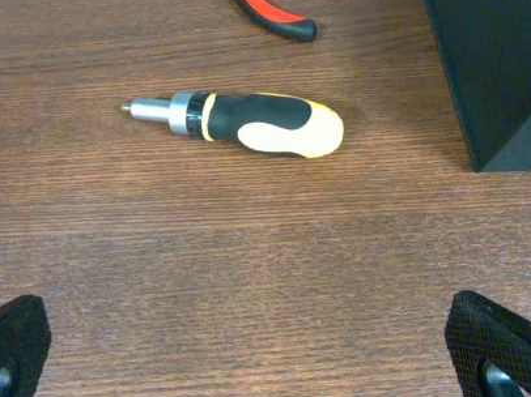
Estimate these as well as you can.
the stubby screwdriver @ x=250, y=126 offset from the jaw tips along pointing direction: 4.6 in
